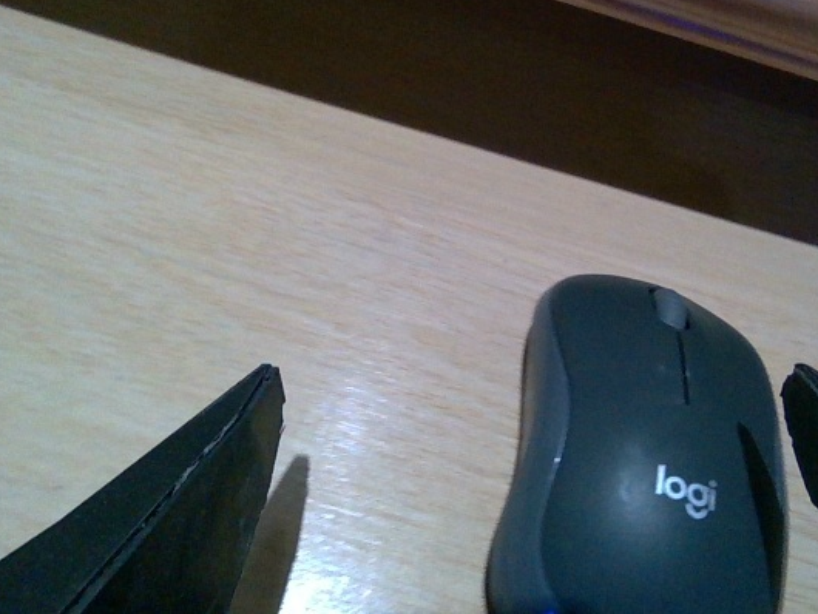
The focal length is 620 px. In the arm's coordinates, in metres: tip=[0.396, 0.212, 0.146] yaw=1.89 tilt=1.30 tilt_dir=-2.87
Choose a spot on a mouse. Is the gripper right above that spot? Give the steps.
Mouse: at (645, 475)
Where the gripper would land: (474, 498)
Offset right in the picture ≈ 0.024 m
Offset up in the picture ≈ -0.008 m, after correcting for the viewing angle (in raw pixels, the point is above the landing spot)
Picture right, in the arm's axes = (cos(yaw), sin(yaw)) = (cos(1.89), sin(1.89)) = (-0.314, 0.949)
Picture up, in the arm's axes = (-sin(yaw), cos(yaw)) = (-0.949, -0.314)
Move = offset right * picture right + offset up * picture up = 0.024 * (-0.314, 0.949) + (-0.008) * (-0.949, -0.314) = (0.000, 0.025) m
Goal = tip + move = (0.396, 0.212) + (0.000, 0.025) = (0.396, 0.237) m
Distance to move = sqrt(0.000^2 + 0.025^2) = 0.025 m
Lined up (within 0.02 m)? 0.025 >= 0.02, so no
